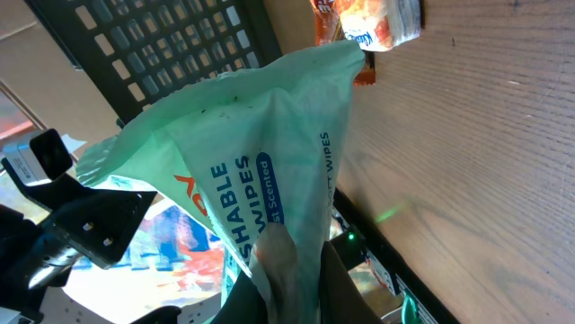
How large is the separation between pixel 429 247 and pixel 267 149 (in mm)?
319

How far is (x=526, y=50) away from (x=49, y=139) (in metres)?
0.358

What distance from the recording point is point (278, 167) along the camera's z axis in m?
0.070

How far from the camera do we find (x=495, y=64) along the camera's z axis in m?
0.142

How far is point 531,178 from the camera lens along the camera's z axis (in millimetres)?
154

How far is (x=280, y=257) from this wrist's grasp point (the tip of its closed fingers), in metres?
0.032

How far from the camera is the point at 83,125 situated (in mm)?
831

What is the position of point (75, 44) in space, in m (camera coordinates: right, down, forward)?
(-0.270, -0.150, 0.374)

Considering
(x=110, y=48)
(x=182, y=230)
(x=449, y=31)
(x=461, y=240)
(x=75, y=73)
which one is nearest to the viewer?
(x=449, y=31)

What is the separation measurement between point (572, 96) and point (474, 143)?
0.214 ft

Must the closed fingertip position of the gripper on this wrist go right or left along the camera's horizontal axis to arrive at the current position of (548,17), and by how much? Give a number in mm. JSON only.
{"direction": "right", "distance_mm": 102}

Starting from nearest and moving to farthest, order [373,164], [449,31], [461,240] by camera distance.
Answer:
[449,31] < [461,240] < [373,164]

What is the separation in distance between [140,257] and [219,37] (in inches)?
38.16

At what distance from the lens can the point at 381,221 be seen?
1.453 ft

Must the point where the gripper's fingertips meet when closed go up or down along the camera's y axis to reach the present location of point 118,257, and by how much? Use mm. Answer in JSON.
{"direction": "down", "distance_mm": 50}

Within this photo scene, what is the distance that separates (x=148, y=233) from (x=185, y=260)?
0.193 metres

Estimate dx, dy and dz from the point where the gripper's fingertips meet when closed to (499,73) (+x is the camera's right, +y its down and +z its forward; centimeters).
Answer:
(10.6, -7.8, 4.8)

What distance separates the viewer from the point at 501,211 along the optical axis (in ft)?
0.616

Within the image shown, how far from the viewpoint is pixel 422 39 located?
0.178 metres

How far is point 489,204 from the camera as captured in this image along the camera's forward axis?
0.644 feet

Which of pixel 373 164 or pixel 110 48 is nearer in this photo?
pixel 373 164

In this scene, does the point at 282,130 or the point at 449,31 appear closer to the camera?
the point at 282,130

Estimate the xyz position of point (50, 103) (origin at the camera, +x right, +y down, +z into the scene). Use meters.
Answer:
(-0.639, -0.155, 0.788)

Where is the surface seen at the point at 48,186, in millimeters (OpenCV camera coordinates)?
(-218, 24, 267)

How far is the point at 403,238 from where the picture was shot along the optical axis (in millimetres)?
385

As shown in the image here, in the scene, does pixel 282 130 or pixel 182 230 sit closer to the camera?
pixel 282 130

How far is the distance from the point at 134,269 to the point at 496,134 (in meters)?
1.258
